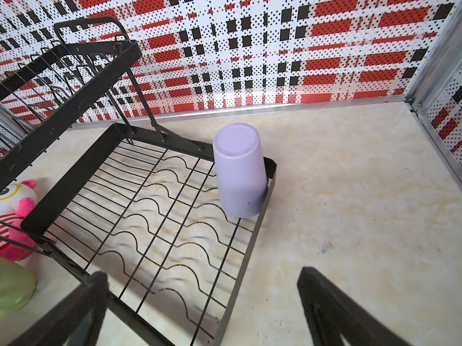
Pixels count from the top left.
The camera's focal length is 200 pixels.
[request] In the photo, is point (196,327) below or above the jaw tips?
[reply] below
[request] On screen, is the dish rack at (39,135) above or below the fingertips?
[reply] above
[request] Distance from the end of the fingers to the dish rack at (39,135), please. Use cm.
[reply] approximately 21 centimetres
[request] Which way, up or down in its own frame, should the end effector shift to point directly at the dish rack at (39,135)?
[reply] up
